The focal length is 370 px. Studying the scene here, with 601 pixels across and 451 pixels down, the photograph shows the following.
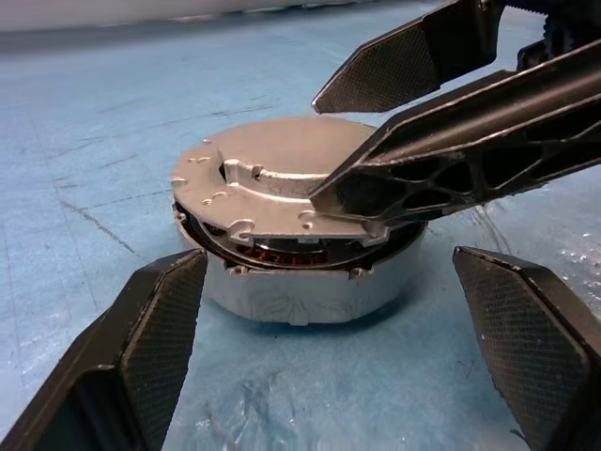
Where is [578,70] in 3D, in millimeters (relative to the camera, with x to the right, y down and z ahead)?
(55, -32, 72)

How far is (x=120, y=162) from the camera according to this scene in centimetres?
21.6

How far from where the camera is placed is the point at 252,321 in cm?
13.1

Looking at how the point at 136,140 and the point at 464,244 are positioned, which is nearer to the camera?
the point at 464,244

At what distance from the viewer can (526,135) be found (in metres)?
0.073

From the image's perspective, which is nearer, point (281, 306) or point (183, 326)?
point (183, 326)

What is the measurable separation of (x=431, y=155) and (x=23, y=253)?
16.7 cm

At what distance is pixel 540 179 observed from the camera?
0.261ft

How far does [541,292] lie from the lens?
0.069 m

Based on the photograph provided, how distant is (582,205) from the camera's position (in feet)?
0.612

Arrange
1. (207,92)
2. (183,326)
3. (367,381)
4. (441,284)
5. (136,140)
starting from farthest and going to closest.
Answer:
1. (207,92)
2. (136,140)
3. (441,284)
4. (367,381)
5. (183,326)

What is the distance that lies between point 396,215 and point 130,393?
74mm

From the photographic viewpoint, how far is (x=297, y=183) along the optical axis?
11.4 cm

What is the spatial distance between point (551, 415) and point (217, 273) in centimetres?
8.8

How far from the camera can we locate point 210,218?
11.0 cm

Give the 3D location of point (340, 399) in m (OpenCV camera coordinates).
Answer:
(0.012, 0.051, 0.109)

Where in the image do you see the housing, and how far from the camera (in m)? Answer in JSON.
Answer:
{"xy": [311, 282], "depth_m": 0.110}

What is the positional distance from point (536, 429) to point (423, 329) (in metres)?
0.060
